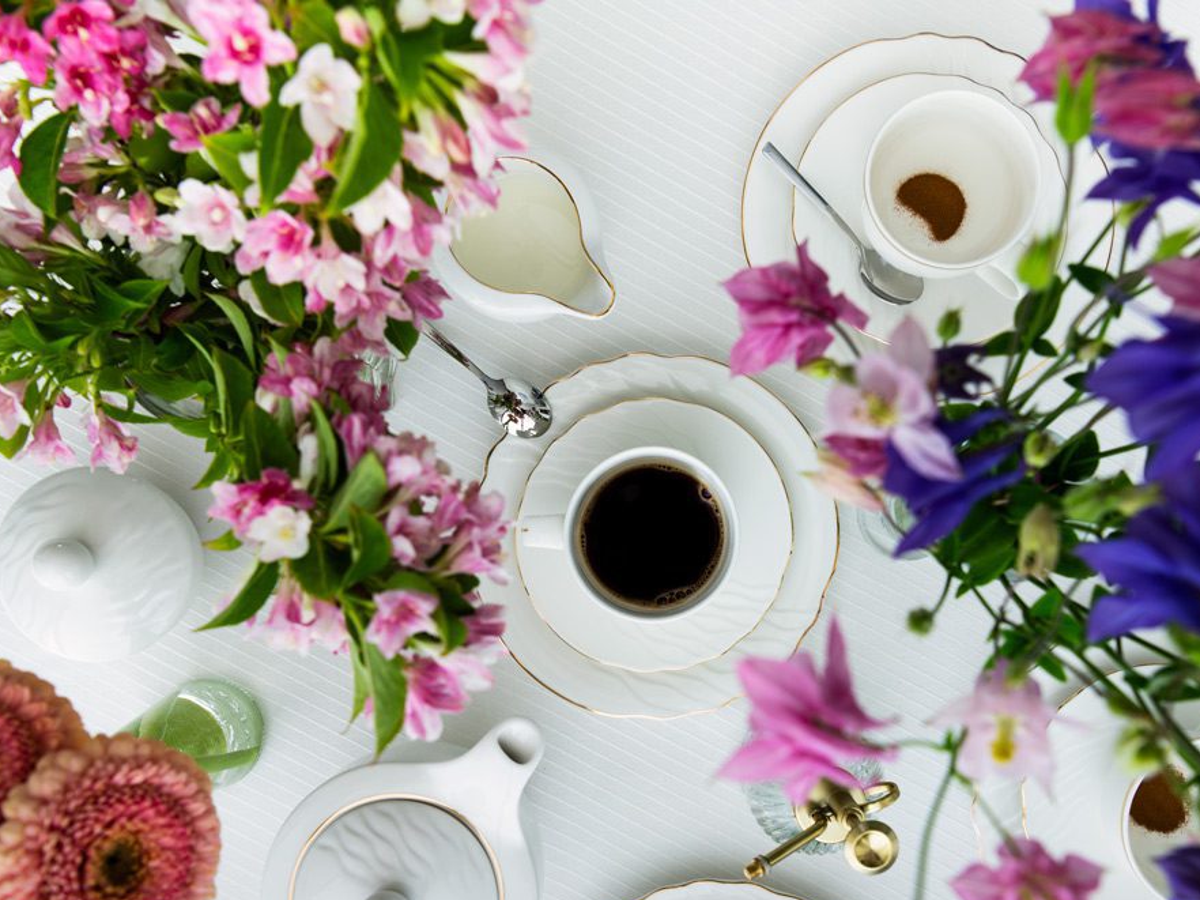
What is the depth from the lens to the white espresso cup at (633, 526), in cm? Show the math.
Opposite edges: (603, 468), (684, 612)
Real size across the line of sight ≈ 9.7 cm
Apparent size = √((684 − 603)² + (612 − 468)²) = 165 px
Focal length ≈ 1000 px
Depth = focal length × real size / apparent size = 1000 × 9.7 / 165 = 58.8 cm
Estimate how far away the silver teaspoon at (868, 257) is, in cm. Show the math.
Opposite edges: (762, 149), (922, 295)
Real size across the line of sight ≈ 13.5 cm
Apparent size = √((922 − 762)² + (295 − 149)²) = 217 px
Depth = focal length × real size / apparent size = 1000 × 13.5 / 217 = 62.2 cm
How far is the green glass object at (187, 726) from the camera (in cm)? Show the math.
Opposite edges: (154, 705), (255, 765)
Real size across the line of sight ≈ 7.9 cm
Apparent size = √((255 − 154)² + (765 − 705)²) = 117 px
Depth = focal length × real size / apparent size = 1000 × 7.9 / 117 = 67.5 cm
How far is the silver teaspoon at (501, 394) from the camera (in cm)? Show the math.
Opposite edges: (423, 333), (552, 411)
Real size across the line of sight ≈ 9.5 cm
Apparent size = √((552 − 423)² + (411 − 333)²) = 151 px
Depth = focal length × real size / apparent size = 1000 × 9.5 / 151 = 62.9 cm
